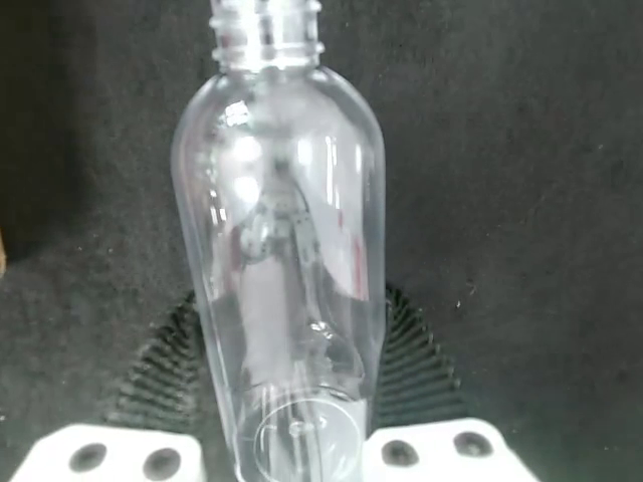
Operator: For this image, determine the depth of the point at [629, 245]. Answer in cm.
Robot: 14.3 centimetres.
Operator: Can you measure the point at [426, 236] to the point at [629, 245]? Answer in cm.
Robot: 6.3 centimetres.
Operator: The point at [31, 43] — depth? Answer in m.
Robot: 0.130 metres.
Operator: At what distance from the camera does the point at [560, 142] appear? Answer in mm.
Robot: 136 millimetres.
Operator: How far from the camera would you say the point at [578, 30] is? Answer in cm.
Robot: 12.9 centimetres.
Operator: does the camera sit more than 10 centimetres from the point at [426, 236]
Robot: Yep.
